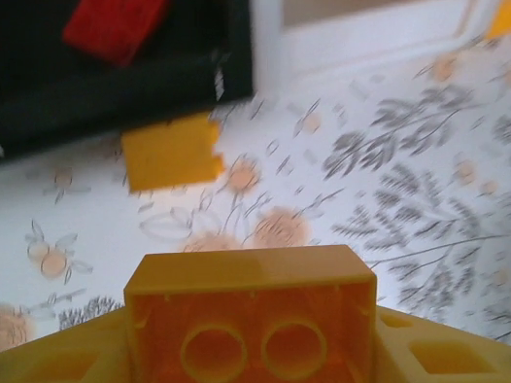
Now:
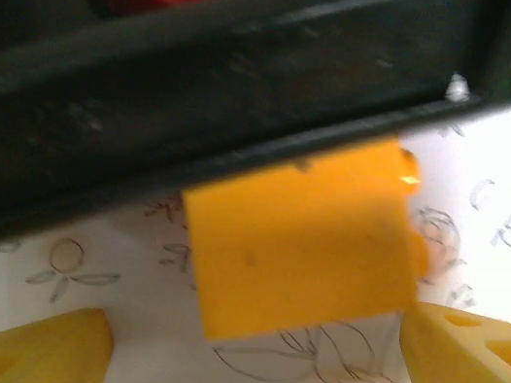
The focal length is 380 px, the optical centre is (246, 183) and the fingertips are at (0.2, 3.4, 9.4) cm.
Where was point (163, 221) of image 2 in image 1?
[113, 161]
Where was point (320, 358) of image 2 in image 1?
[193, 227]
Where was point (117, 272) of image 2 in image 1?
[89, 186]
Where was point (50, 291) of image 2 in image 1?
[54, 197]
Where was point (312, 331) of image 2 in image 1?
[189, 215]
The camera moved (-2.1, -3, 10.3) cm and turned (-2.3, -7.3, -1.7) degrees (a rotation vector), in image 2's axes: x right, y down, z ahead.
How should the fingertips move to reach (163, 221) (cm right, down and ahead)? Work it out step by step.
Match in image 1: (113, 161)
Lens distortion: small
Corrected for the turn = (113, 161) rotated by (2.3, 7.3, 1.7) degrees = (166, 144)
Parallax in y = 144 − 221 = -77 px
Pixels from centre = 144 − 183 = -39 px
Depth = (focal length × move down − pixels from centre × move ahead) / parallax = (380 × (-3) − (-39) × 10.3) / (-77) = (-1140 − (-401.7)) / (-77) = -738.3 / (-77) = 9.6 cm
Right of the camera = (x − centre x) × depth / focal length = (163 − 246) × 9.6 / 380 = -2.1 cm
Down from the camera = (y − centre y) × depth / focal length = (221 − 183) × 9.6 / 380 = 1.0 cm
Offset = (right, down, depth) − fingertips = (-2.1, 1.0, 9.6) − (0.2, 3.4, 9.4) = (-2.3, -2.4, 0.2) cm
Is that point where the fingertips would close? no
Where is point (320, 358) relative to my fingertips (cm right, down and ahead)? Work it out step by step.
Match in image 1: (193, 227)
Lens distortion: small
Corrected for the turn = (193, 227) rotated by (2.3, 7.3, 1.7) degrees = (241, 210)
Parallax in y = 210 − 358 = -148 px
Pixels from centre = 210 − 183 = 27 px
Depth = (focal length × move down − pixels from centre × move ahead) / parallax = (380 × (-3) − 27 × 10.3) / (-148) = (-1140 − 278.1) / (-148) = -1418.1 / (-148) = 9.6 cm
Right of the camera = (x − centre x) × depth / focal length = (320 − 246) × 9.6 / 380 = 1.9 cm
Down from the camera = (y − centre y) × depth / focal length = (358 − 183) × 9.6 / 380 = 4.4 cm
Offset = (right, down, depth) − fingertips = (1.9, 4.4, 9.6) − (0.2, 3.4, 9.4) = (1.7, 1.0, 0.2) cm
Is that point where the fingertips would close? maybe
